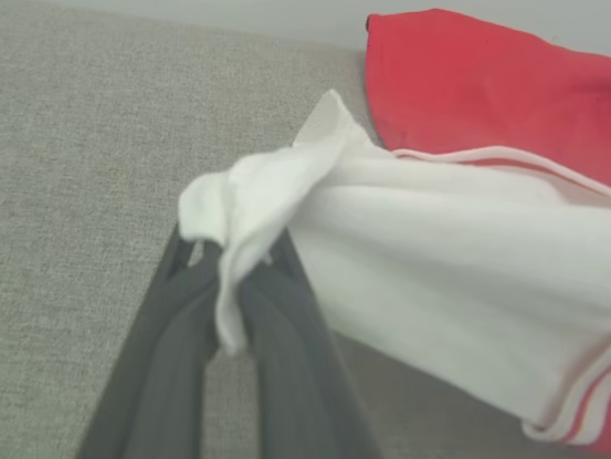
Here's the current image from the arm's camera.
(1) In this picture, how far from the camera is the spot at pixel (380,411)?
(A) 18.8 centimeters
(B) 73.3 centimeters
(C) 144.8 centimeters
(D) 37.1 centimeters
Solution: (A)
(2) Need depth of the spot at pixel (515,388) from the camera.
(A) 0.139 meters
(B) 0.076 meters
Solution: (A)
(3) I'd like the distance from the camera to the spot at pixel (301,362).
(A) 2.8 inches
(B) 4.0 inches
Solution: (A)
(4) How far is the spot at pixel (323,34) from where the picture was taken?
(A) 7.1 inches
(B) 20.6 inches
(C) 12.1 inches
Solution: (B)
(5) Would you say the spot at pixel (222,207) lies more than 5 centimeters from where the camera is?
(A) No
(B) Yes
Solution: (B)
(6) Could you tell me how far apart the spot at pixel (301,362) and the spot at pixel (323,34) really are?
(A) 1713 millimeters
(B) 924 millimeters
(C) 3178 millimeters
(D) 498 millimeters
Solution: (D)
